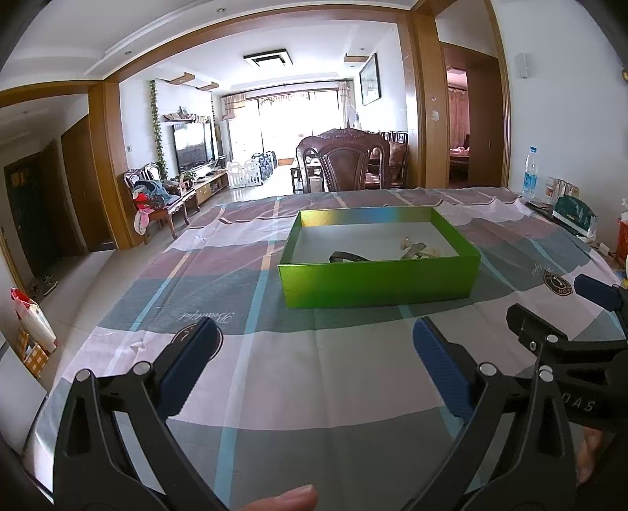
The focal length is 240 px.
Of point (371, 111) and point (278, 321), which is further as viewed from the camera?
point (371, 111)

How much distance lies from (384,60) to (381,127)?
1.137 meters

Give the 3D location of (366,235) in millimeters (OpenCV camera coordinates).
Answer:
(103, -27, 474)

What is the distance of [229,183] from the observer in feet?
15.362

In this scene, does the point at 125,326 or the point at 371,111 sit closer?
the point at 125,326

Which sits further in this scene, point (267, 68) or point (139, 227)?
point (267, 68)

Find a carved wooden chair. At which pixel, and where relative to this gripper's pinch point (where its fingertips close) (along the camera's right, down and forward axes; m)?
(345,161), offset (0.149, -0.447, 0.948)

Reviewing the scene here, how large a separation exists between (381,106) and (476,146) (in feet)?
5.220

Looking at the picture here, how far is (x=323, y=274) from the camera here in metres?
0.296

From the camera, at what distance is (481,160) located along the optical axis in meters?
2.525

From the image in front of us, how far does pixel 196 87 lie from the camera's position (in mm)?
3751

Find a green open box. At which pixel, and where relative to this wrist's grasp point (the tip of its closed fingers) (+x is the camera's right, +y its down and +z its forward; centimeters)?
[378,281], offset (8.2, 0.6, 16.5)

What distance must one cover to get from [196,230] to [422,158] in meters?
2.181

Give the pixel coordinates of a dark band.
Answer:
(347,257)

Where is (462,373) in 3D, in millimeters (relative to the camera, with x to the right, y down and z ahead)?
(51, 43, 64)

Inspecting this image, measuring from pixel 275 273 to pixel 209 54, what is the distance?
3.962 m

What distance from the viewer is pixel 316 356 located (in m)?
0.254

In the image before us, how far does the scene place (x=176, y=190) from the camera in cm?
293.2

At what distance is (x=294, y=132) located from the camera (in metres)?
5.226

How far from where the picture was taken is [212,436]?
16.2 centimetres
